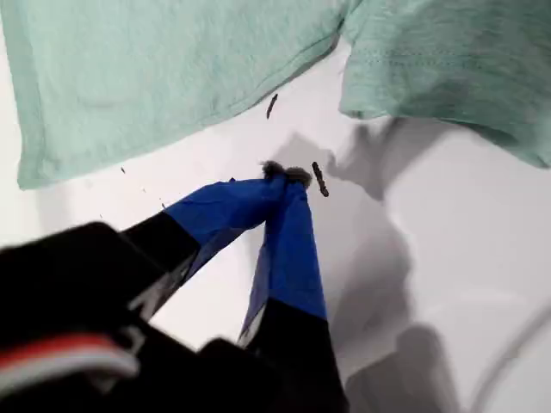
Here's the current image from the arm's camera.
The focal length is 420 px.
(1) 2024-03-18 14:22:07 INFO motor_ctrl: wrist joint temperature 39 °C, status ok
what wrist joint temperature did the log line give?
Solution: the log gave a wrist joint temperature of 39 °C.
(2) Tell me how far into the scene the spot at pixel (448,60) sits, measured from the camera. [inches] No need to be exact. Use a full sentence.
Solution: From where the picture was taken, the spot at pixel (448,60) is about 6 inches away.
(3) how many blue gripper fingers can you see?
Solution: two fingers
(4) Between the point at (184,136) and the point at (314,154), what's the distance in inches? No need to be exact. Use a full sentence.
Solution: The distance from the point at (184,136) to the point at (314,154) is 3 inches.
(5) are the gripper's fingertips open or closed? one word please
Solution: closed
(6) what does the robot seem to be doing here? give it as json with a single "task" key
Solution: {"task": "picking up small dark bits from a white surface"}
